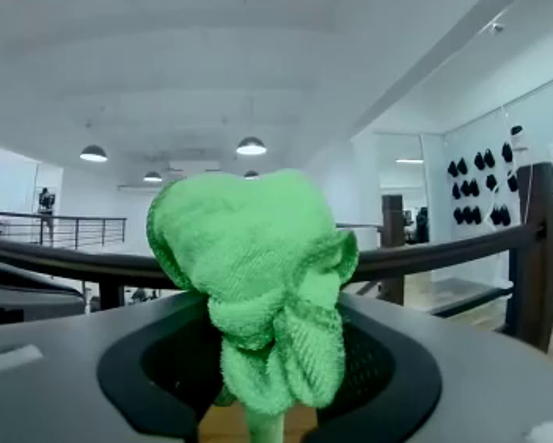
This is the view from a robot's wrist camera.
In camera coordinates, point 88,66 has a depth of 269.4 cm.
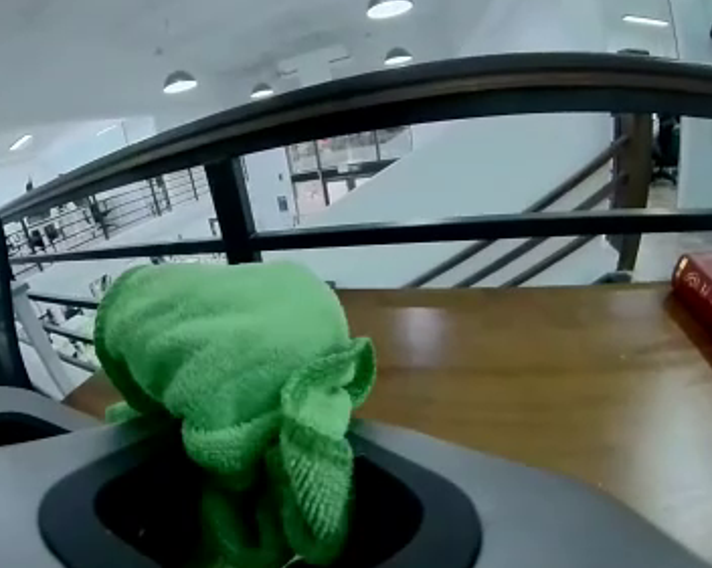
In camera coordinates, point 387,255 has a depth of 207.3 cm.
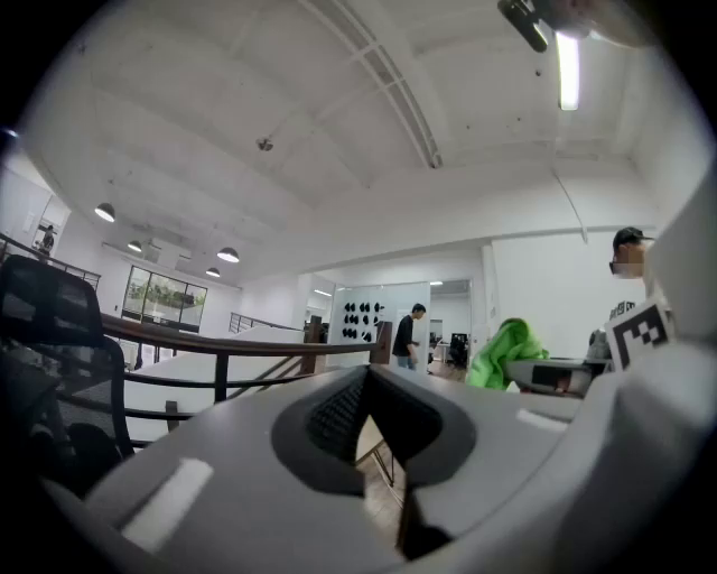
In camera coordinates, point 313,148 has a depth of 211.0 cm.
